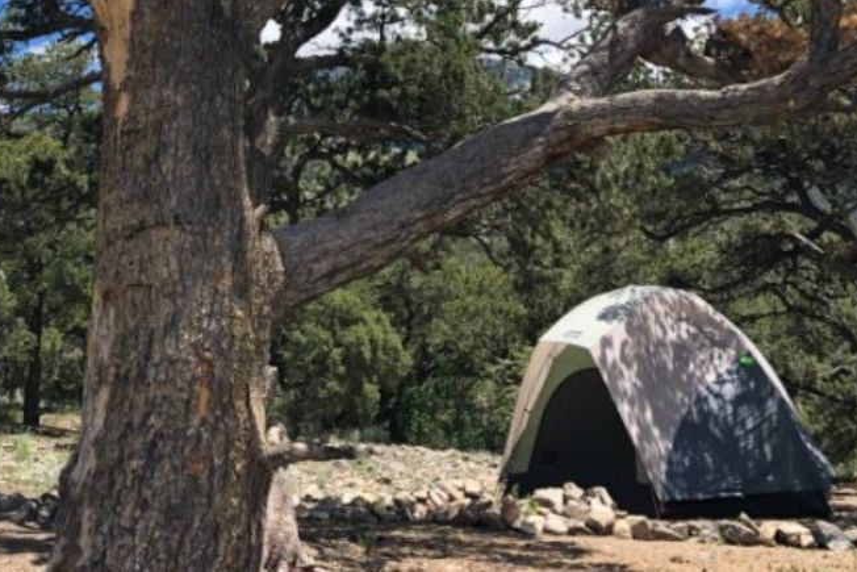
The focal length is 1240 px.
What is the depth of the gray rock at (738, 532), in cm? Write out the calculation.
Opposite edges: (717, 531), (759, 534)
Actual span ≈ 32.6 cm
Span in the image = √((759 − 717)² + (534 − 531)²) = 42 px
Depth = focal length × actual span ÷ span in the image = 1240 × 32.6 ÷ 42 = 962.5 cm
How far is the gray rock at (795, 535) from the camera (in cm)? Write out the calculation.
Opposite edges: (774, 533), (816, 540)
Actual span ≈ 31.9 cm
Span in the image = √((816 − 774)² + (540 − 533)²) = 43 px
Depth = focal length × actual span ÷ span in the image = 1240 × 31.9 ÷ 43 = 919.9 cm
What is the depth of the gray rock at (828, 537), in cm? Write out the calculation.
Opposite edges: (812, 521), (846, 550)
Actual span ≈ 33.8 cm
Span in the image = √((846 − 812)² + (550 − 521)²) = 45 px
Depth = focal length × actual span ÷ span in the image = 1240 × 33.8 ÷ 45 = 931.4 cm
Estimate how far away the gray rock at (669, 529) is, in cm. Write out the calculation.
Opposite edges: (646, 530), (686, 531)
Actual span ≈ 31.5 cm
Span in the image = √((686 − 646)² + (531 − 530)²) = 40 px
Depth = focal length × actual span ÷ span in the image = 1240 × 31.5 ÷ 40 = 976.5 cm
